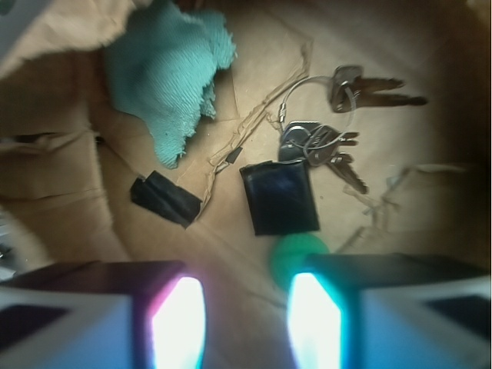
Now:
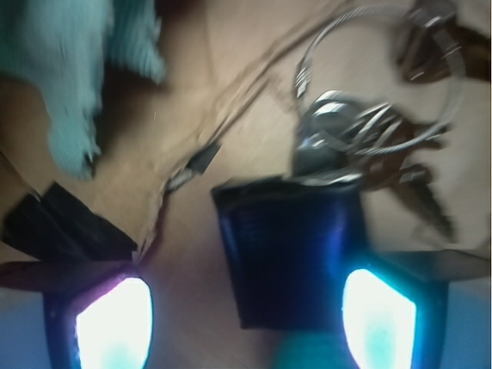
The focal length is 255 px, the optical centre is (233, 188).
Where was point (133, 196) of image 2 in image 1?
[198, 175]
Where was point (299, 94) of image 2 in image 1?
[281, 120]
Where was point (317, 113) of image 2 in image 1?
[290, 129]
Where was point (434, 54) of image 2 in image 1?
[349, 96]
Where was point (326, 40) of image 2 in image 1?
[293, 93]
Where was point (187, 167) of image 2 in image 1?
[225, 160]
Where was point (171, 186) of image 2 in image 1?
[217, 170]
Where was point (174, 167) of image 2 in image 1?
[220, 160]
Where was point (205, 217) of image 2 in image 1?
[236, 185]
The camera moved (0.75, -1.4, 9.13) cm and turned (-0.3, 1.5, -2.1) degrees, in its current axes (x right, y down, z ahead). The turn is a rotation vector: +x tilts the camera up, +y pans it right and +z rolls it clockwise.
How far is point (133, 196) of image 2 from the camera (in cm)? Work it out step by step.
Match in image 1: (198, 175)
Lens distortion: small
With the camera's turn undone = (198, 175) rotated by (0.3, -1.5, 2.1) degrees = (192, 172)
Disparity in x = 192 - 133 = 59 px
Pixels from centre = 192 - 233 = -41 px
Depth = (focal length * move right - pixels from centre * move ahead) / disparity = (255 * 0.75 - (-41) * 9.13) / 59 = (191.25 - (-374.33)) / 59 = 565.58 / 59 = 9.6 cm
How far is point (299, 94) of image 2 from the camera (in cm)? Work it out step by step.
Match in image 1: (281, 120)
Lens distortion: small
With the camera's turn undone = (281, 120) rotated by (0.3, -1.5, 2.1) degrees = (277, 121)
Disparity in y = 121 - 94 = 27 px
Pixels from centre = 121 - 188 = -67 px
Depth = (focal length * move down - pixels from centre * move ahead) / disparity = (255 * (-1.4) - (-67) * 9.13) / 27 = (-357 - (-611.71)) / 27 = 254.71 / 27 = 9.4 cm
